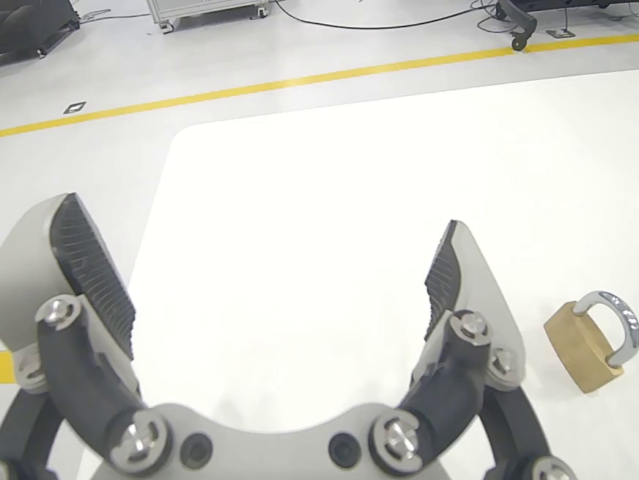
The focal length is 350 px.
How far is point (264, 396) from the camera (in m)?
0.232
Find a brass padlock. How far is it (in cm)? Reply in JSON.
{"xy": [588, 346], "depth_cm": 19.9}
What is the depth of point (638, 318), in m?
0.222
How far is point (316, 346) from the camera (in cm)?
25.0
